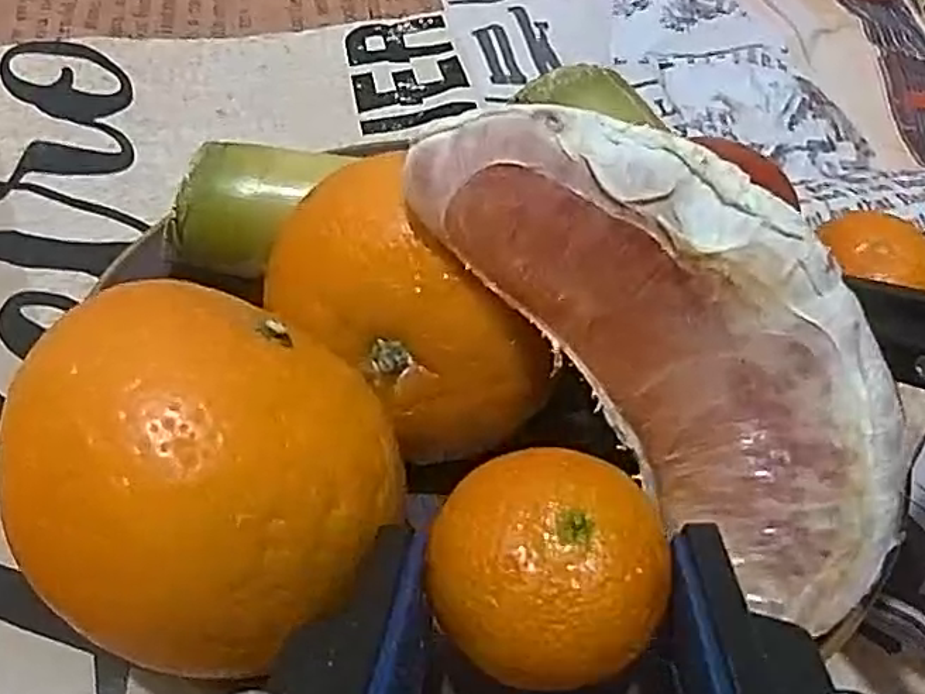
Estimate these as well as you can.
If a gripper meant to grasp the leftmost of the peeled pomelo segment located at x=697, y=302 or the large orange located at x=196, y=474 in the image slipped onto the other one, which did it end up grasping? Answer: the peeled pomelo segment
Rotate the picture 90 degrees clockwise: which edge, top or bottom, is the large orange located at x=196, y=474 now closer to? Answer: top
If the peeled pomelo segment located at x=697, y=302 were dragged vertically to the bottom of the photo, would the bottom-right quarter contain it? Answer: yes
